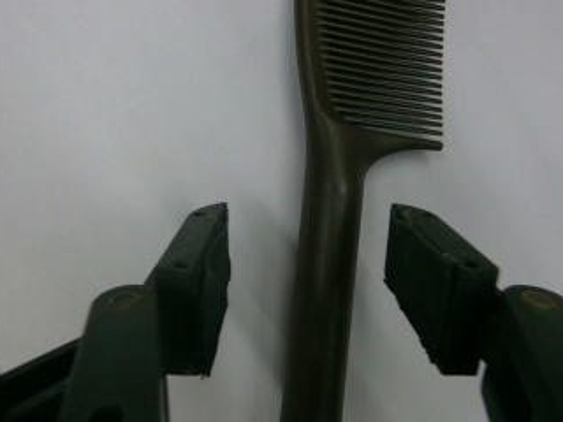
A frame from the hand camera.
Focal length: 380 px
| farther target (the surface at (261, 275), the surface at (342, 349)) | The surface at (261, 275) |
| the surface at (173, 368) observed depth | 72 mm |
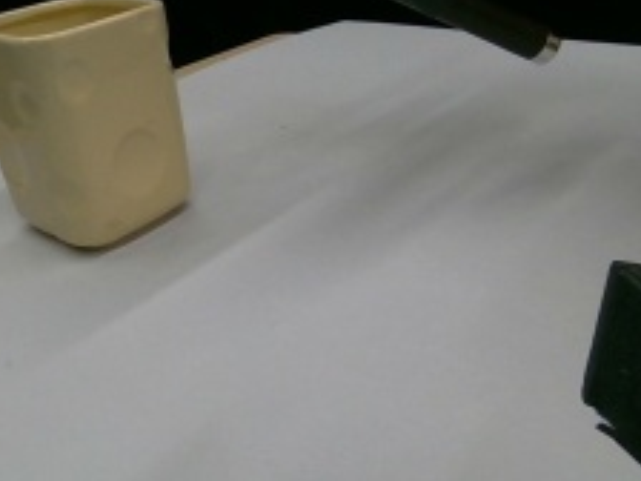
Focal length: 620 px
| farther target (the surface at (256, 396), the surface at (227, 127)) | The surface at (227, 127) |
| the surface at (465, 181) observed depth | 372 mm |
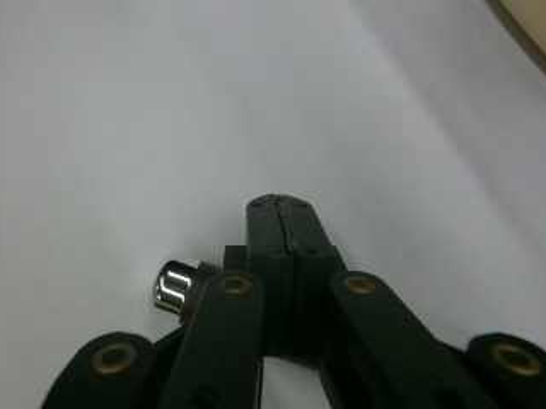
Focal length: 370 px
| farther target (the surface at (516, 69), the surface at (145, 283)) | The surface at (516, 69) |
| the surface at (241, 152) observed depth | 130 mm |
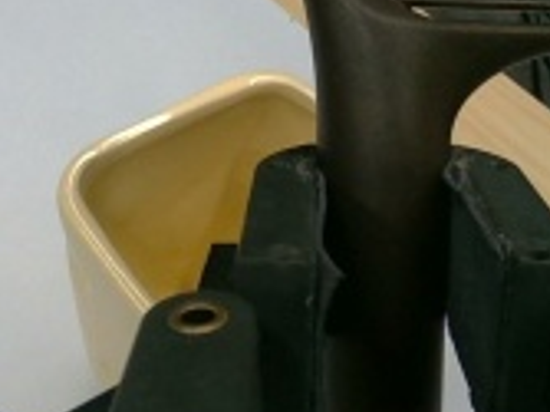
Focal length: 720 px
| farther target (the surface at (47, 84), the surface at (512, 44)) | The surface at (47, 84) |
| the surface at (410, 265) observed depth | 94 mm |
